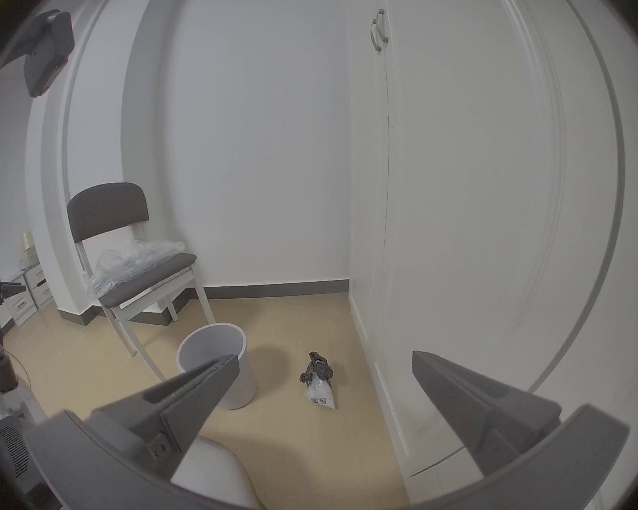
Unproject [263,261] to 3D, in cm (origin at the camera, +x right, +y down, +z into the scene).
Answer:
(-32.5, 3.9, 108.6)

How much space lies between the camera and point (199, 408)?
51mm

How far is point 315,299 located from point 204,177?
3.105 feet

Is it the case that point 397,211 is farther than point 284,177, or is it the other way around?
point 284,177

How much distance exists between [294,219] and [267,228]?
0.522 feet

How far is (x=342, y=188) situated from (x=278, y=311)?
0.760 meters

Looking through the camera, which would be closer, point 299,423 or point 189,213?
point 299,423

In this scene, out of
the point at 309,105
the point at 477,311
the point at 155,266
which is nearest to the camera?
the point at 477,311

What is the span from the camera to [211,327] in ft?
1.873

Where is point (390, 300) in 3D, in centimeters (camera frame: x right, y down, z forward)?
(17.1, 10.7, 42.4)

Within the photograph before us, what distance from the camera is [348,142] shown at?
2.888 feet

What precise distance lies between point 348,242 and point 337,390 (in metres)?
0.753

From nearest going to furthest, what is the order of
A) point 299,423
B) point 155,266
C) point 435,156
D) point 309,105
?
point 435,156 → point 299,423 → point 155,266 → point 309,105

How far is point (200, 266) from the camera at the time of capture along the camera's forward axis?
3.498 feet

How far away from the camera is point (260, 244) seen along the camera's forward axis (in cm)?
104.6

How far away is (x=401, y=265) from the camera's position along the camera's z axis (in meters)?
0.367

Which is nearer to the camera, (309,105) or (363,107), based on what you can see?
(363,107)

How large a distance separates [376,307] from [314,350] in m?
0.404

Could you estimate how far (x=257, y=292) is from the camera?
1152 millimetres

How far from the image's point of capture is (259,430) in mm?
438

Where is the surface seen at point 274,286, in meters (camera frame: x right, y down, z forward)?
(-0.275, 0.195, 1.145)

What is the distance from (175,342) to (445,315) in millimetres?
1120

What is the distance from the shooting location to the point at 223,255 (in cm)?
105.3
